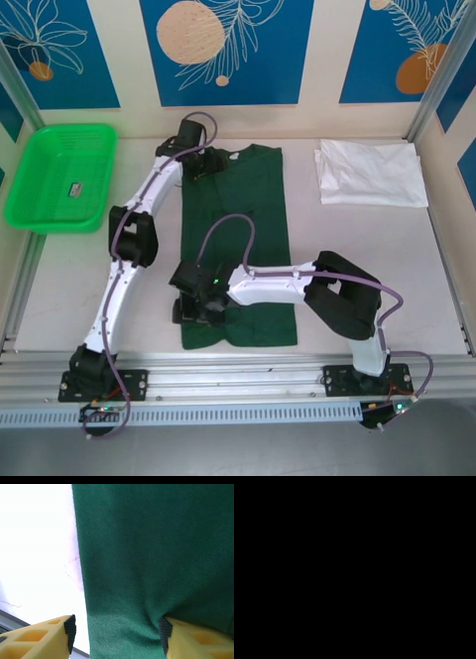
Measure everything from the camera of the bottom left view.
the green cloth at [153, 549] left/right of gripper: Right.
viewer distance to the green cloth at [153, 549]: 75 millimeters.
